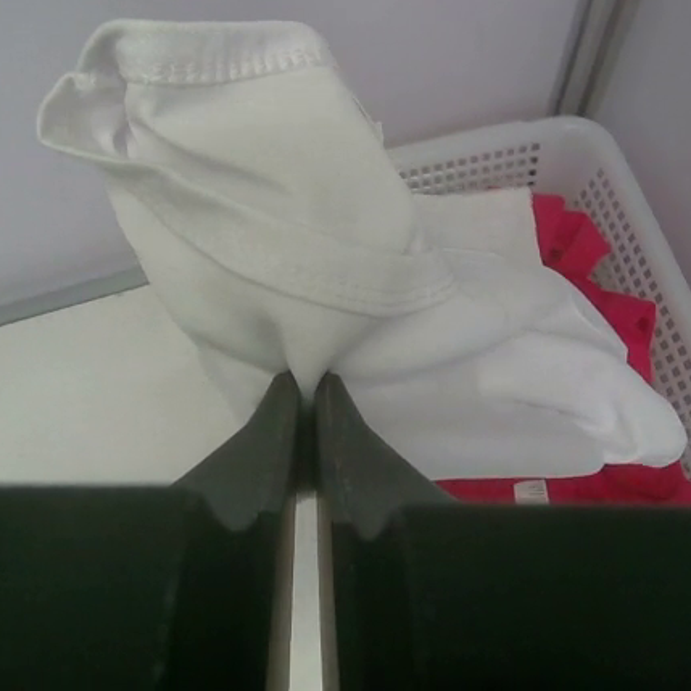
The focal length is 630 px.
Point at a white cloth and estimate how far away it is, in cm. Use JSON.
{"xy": [273, 224], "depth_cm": 14.1}
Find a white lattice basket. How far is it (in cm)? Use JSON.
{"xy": [571, 158], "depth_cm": 54.5}
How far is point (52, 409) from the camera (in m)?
0.595
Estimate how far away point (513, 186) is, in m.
0.578
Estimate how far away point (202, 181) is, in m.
0.141
